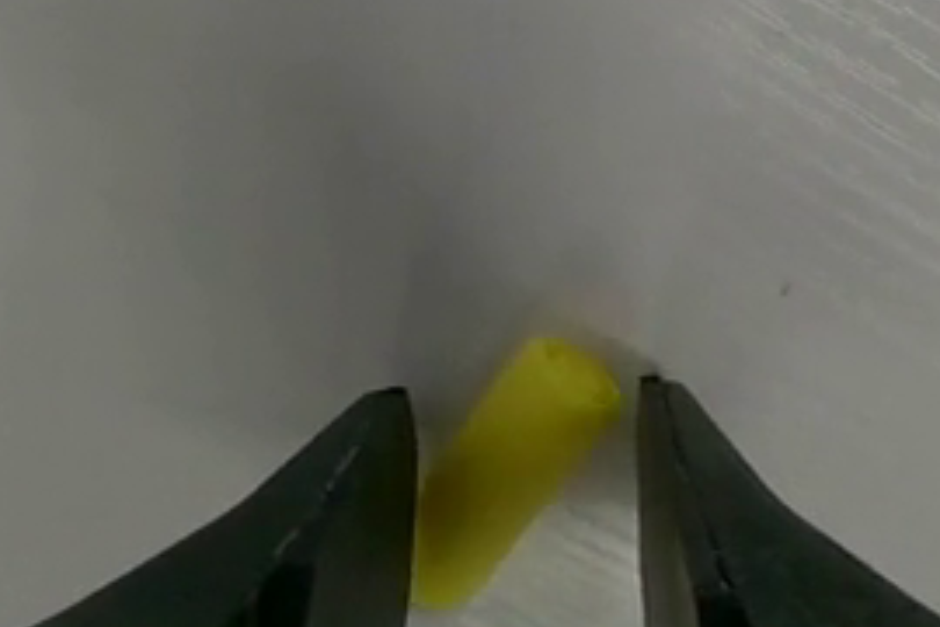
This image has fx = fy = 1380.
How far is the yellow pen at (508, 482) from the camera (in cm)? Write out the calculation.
Actual size ≈ 1.3 cm
Endpoints: (454, 436), (542, 510)
Size in pixels = sqrt((542 - 454)^2 + (510 - 436)^2) = 115 px
Distance from the camera = focal length * actual size / size in pixels = 1380 * 1.3 / 115 = 15.6 cm
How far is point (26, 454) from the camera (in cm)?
16.3
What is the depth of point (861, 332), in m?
0.148
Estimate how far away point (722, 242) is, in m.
0.146
